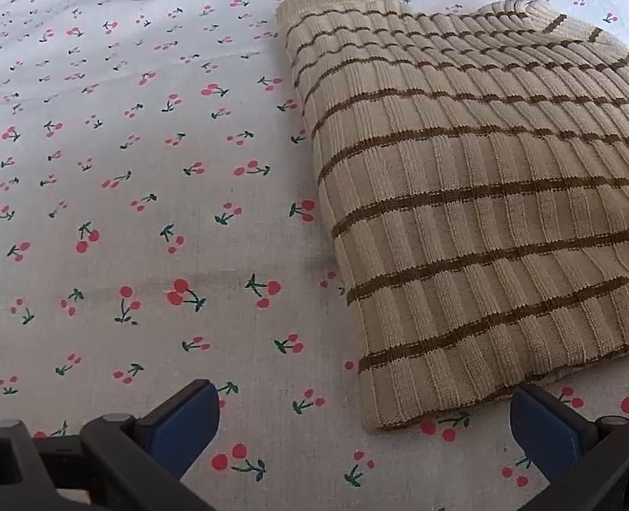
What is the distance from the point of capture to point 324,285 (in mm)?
212

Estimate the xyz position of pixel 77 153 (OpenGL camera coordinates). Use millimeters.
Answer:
(-152, 65, -296)

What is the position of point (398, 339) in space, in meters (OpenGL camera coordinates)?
(0.028, -0.029, -0.172)

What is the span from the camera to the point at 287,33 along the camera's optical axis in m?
0.294

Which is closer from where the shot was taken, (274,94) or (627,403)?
(627,403)

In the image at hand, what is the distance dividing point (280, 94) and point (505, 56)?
134 millimetres

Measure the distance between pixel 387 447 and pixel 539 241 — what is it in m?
0.096

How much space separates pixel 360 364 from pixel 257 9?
0.334 metres

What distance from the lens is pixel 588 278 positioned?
0.168 meters

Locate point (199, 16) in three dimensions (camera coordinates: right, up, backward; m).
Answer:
(-0.103, 0.207, -0.401)

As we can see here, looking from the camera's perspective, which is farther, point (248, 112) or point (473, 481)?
point (248, 112)

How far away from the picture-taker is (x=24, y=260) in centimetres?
24.0

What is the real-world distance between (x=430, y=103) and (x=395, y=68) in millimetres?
33

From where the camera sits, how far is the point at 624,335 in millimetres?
159

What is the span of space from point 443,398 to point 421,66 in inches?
6.12

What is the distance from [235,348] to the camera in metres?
0.202

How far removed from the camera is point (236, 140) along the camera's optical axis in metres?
0.275

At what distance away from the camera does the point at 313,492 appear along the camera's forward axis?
0.526ft

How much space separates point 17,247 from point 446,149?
225 mm

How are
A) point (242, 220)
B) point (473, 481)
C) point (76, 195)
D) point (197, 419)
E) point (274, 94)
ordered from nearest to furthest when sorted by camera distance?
point (197, 419) → point (473, 481) → point (242, 220) → point (76, 195) → point (274, 94)

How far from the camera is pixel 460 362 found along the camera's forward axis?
166 millimetres

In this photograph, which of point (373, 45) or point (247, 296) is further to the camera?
point (373, 45)

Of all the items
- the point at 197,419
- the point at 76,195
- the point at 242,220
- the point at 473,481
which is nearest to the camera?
the point at 197,419
